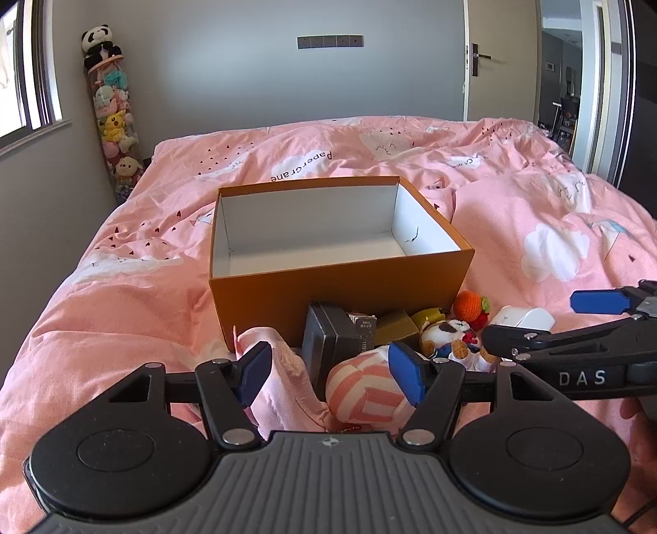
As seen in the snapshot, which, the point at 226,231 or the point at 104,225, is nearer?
the point at 226,231

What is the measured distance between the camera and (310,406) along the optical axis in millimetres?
206

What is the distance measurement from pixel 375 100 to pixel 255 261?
72.86 inches

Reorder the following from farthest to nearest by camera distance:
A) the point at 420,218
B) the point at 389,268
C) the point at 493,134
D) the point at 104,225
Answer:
the point at 493,134 → the point at 104,225 → the point at 420,218 → the point at 389,268

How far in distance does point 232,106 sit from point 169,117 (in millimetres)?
451

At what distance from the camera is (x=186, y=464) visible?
4.7cm

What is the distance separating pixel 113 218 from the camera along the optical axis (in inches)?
22.90

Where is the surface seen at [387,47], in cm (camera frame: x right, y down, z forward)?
(38.8, -152.3, 161.4)

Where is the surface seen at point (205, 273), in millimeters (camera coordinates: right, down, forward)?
(-199, -1, 465)

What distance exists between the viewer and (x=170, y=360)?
255mm

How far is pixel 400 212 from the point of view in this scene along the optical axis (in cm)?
49.8

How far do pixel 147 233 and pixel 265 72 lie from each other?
5.338 feet

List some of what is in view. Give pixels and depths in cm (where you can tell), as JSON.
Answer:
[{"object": "door", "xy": [501, 61], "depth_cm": 157.1}, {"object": "gold box", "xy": [396, 326], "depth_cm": 32.4}, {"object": "open orange box", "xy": [341, 288], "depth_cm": 30.7}, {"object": "pink duvet", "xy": [123, 308], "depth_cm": 29.7}, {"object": "pink-striped plush", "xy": [366, 394], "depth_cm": 20.1}, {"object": "pink cloth", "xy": [279, 369]}]

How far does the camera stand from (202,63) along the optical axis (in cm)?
150.9

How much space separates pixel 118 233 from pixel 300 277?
0.506 meters

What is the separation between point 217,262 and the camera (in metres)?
0.351

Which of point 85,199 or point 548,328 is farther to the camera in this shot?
point 85,199

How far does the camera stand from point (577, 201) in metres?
0.550
